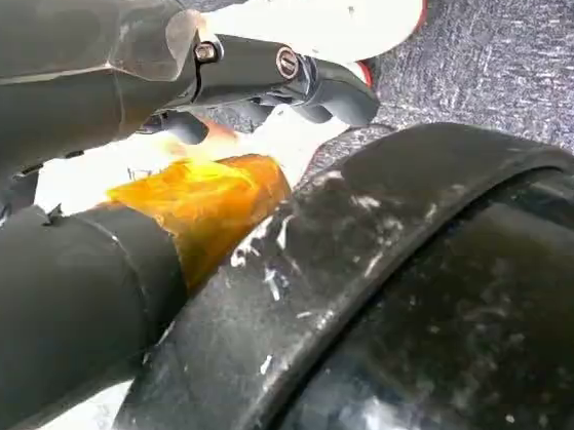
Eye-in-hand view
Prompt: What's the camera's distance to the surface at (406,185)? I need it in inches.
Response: 2.5 inches.

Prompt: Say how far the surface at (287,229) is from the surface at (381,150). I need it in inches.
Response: 0.9 inches.

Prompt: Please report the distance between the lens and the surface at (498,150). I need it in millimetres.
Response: 73 millimetres.

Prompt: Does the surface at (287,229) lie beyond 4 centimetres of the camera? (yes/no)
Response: Yes.

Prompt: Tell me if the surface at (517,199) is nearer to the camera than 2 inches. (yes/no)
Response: No.

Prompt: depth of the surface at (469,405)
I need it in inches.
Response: 1.7 inches.

